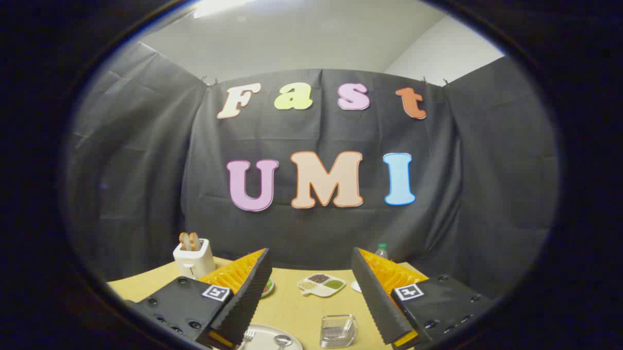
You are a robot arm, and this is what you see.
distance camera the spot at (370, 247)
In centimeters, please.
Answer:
74.5 cm
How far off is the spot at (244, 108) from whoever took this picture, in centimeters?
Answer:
90.4 cm
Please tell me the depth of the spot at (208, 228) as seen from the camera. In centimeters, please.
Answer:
81.8 cm
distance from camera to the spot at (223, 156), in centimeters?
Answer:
86.7 cm
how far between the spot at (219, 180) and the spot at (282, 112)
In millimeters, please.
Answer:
555 mm
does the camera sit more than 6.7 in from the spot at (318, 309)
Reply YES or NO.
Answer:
YES
